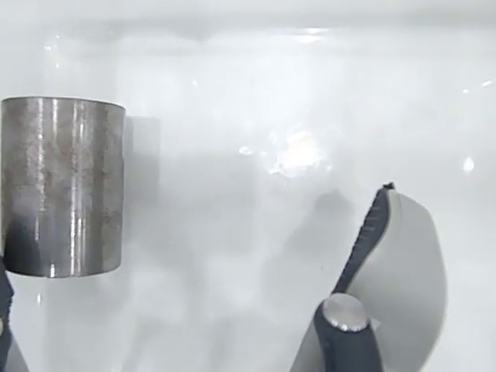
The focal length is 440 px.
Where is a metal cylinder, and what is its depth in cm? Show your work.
Location: (64, 188)
Edge pixels: (61, 278), (63, 98)
Span in pixels = √((63 - 61)² + (278 - 98)²) = 180 px
Actual span ≈ 5.0 cm
Depth = focal length · actual span / span in pixels = 440 · 5.0 / 180 = 12.2 cm
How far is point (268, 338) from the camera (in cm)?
15.1
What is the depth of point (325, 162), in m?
0.142
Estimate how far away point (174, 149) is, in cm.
15.0
